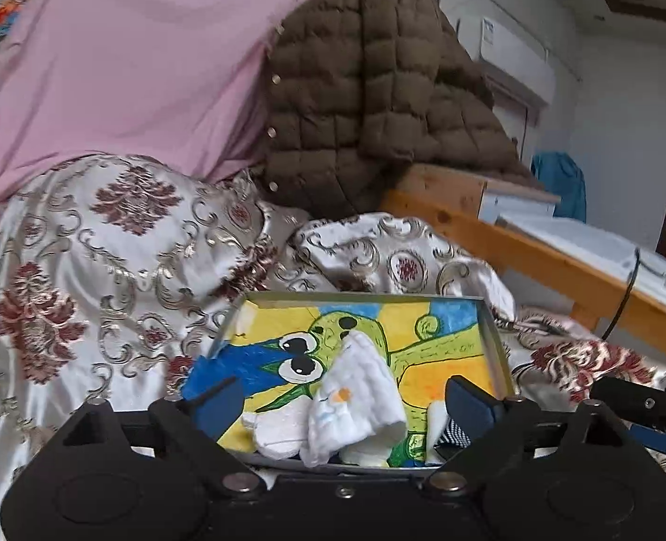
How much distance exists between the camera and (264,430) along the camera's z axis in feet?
1.028

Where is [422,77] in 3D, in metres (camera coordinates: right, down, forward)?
(0.180, -0.405, 0.642)

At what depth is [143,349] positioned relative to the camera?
1.458 ft

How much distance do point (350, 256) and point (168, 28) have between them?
0.844 metres

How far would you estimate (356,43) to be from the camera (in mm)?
684

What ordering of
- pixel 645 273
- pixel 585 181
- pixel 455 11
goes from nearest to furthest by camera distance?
pixel 645 273
pixel 455 11
pixel 585 181

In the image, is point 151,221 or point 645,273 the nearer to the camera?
point 645,273

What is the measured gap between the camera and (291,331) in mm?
481

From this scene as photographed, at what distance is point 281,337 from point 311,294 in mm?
80

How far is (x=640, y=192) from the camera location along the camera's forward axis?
1.838 metres

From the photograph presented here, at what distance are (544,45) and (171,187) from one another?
7.890ft

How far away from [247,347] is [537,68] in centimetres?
199.7

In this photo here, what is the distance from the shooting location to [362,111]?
0.745m

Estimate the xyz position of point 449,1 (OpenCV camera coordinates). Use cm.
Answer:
(51.9, -127.4, 122.4)

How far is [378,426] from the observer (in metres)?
0.261

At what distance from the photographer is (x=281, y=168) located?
817 mm

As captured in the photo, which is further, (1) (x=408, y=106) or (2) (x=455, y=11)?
(2) (x=455, y=11)

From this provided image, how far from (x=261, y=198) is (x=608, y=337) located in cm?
84.1

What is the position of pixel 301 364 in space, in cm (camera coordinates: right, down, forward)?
(-4.0, 11.8, 43.4)

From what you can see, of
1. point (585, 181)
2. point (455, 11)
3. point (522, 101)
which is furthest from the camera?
point (585, 181)

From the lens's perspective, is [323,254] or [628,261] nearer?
[628,261]

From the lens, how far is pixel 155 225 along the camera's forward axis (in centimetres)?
54.7

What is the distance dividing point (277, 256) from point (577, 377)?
529 mm
